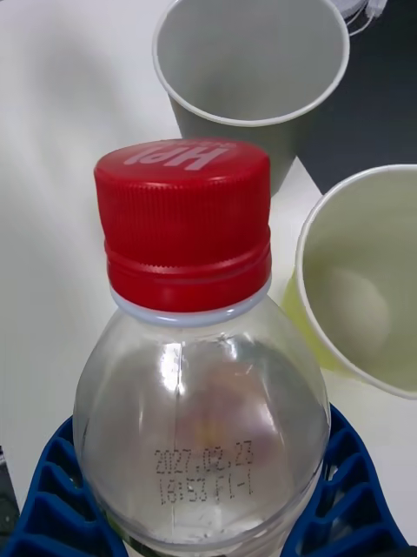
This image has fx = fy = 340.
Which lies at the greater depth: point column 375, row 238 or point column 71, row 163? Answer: In terms of distance to the camera, between point column 375, row 238 and point column 71, row 163 the larger belongs to point column 71, row 163.
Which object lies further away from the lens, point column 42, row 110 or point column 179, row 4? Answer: Between point column 42, row 110 and point column 179, row 4, the object deeper in the scene is point column 42, row 110.
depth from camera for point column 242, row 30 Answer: The estimated depth of point column 242, row 30 from the camera is 437 mm.
